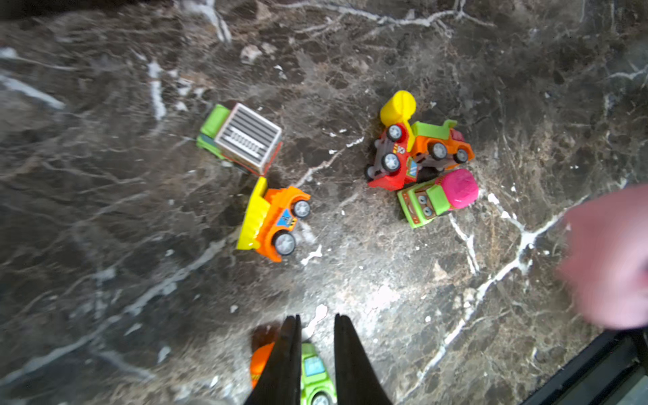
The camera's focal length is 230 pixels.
Q: fingertip offset to the green-and-orange truck at 314,368 in gripper frame?
Answer: left by 0.3 cm; down by 5.9 cm; forward by 1.6 cm
